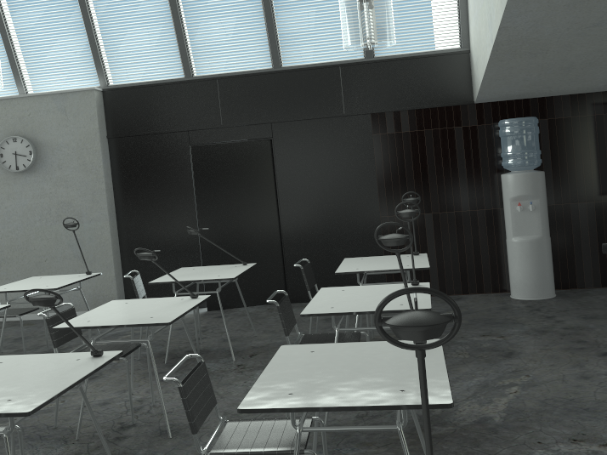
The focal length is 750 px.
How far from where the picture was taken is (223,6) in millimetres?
7860

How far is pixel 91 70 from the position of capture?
8.28 meters

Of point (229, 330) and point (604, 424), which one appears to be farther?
point (229, 330)

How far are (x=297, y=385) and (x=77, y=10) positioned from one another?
6.54 metres

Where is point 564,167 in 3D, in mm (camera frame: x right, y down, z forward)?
(2644, -607, 7750)

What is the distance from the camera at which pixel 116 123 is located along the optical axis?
329 inches

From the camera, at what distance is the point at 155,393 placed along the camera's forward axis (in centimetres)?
515

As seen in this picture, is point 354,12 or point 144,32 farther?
point 144,32

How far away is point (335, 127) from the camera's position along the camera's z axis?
8048 millimetres

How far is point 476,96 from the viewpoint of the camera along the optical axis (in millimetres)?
7582

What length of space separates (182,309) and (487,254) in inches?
170

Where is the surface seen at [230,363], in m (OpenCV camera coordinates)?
(-0.56, 1.05, 5.82)

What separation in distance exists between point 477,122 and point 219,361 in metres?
3.78

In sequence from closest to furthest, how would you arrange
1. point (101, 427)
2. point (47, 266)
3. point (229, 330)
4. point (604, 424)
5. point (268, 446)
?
point (268, 446) < point (604, 424) < point (101, 427) < point (229, 330) < point (47, 266)

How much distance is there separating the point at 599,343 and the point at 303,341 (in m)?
2.42

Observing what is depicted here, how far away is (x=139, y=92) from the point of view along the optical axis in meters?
8.29

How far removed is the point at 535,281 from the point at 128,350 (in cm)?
434

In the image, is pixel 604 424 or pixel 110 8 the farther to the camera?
pixel 110 8

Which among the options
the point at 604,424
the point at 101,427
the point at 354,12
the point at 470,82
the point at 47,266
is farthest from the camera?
the point at 47,266

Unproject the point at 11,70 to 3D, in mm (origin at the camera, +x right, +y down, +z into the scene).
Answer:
(-3324, -1789, 8411)

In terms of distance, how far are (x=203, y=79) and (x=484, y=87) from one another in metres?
2.99

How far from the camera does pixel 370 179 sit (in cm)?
804

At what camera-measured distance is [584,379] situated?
4.76 m
